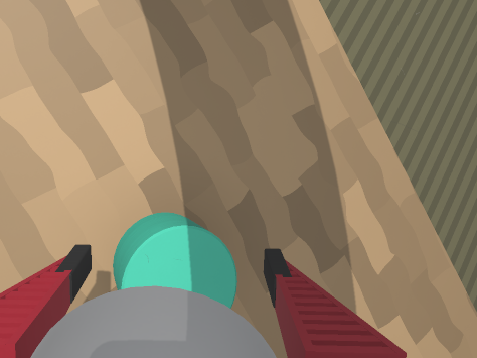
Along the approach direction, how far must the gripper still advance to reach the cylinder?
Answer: 9 mm
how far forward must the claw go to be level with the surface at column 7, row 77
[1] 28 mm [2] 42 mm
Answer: [2] 42 mm
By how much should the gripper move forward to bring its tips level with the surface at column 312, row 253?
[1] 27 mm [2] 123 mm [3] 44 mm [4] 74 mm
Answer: [4] 74 mm
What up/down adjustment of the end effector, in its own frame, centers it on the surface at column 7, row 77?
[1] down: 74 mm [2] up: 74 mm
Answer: [2] up: 74 mm
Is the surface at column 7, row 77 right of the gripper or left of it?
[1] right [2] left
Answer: [2] left
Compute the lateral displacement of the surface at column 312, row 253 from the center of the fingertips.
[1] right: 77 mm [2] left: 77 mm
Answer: [1] right: 77 mm
